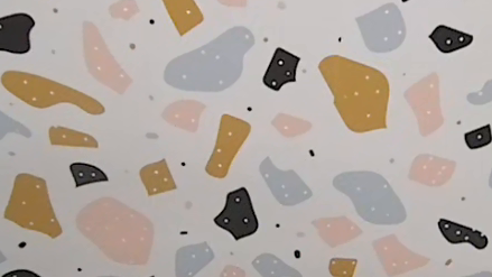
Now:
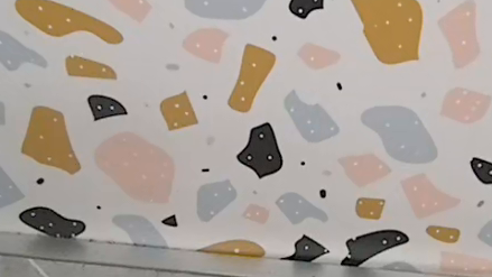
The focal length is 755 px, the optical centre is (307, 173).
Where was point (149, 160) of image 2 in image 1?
[129, 224]
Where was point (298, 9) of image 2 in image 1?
[272, 82]
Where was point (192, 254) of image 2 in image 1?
out of view
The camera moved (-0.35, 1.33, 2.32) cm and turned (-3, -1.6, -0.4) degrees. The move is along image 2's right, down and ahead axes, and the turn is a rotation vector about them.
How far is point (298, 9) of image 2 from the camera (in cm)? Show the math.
Match in image 1: (272, 82)
Lens distortion: small, but non-square pixels can throw off triangulation
Depth ≈ 47.1 cm
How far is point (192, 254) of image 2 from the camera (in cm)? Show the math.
Match in image 1: out of view, so can't triangulate
Depth ≈ 57.9 cm
